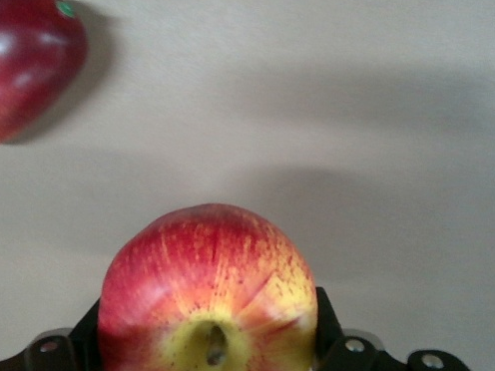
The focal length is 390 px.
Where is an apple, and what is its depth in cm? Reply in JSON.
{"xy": [208, 314], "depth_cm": 11.2}
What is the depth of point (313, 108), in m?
0.227
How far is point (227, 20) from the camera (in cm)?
21.9
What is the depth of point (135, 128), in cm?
24.1
